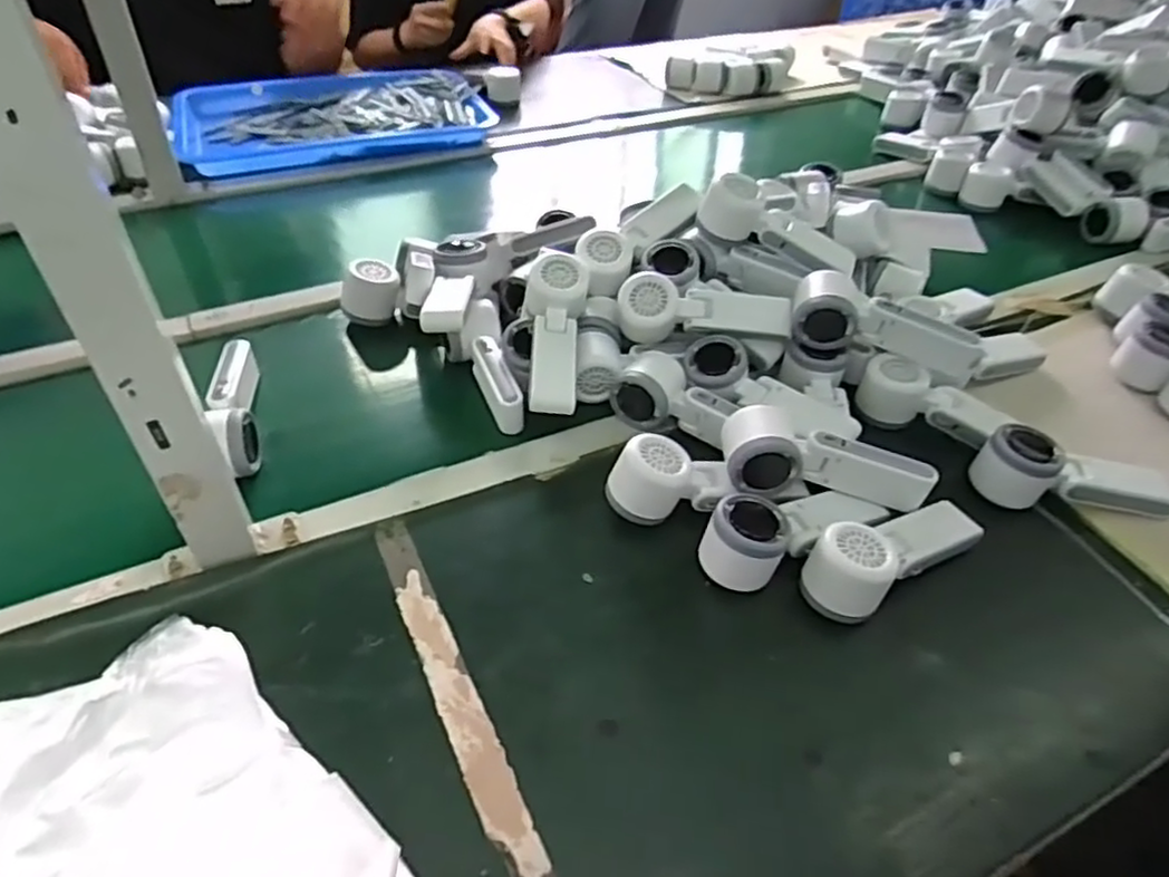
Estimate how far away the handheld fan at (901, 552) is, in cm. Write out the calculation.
Edges: (805, 601), (949, 501)
True size: about 13.5 cm
Size in the image = sqrt((949 - 805)^2 + (601 - 501)^2) = 175 px
Focal length: about 740 px
Distance from the camera = focal length * true size / size in the image = 740 * 13.5 / 175 = 57.1 cm
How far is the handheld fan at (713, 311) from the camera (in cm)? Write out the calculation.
Edges: (616, 308), (790, 308)
True size: about 16.6 cm
Size in the image = 790 - 616 = 174 px
Distance from the camera = focal length * true size / size in the image = 740 * 16.6 / 174 = 70.6 cm
